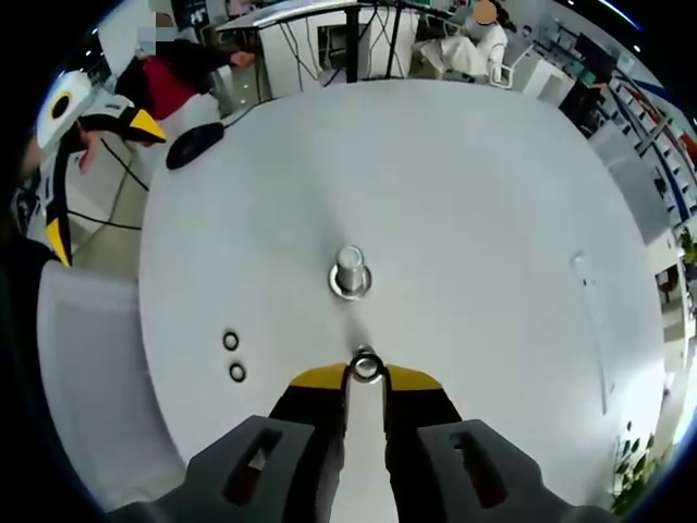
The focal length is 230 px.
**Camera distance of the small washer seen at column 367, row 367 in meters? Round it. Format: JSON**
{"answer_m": 0.12}

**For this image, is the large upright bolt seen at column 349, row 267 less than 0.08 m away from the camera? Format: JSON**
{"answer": false}

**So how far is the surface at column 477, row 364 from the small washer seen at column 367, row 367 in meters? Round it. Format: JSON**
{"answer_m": 0.13}

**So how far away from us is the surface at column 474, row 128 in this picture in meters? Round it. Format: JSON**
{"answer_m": 0.30}

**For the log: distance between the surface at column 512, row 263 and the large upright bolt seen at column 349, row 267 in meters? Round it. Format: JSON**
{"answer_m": 0.20}

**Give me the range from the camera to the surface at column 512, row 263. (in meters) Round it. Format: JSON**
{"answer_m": 0.22}

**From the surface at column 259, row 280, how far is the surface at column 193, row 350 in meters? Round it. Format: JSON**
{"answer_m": 0.10}

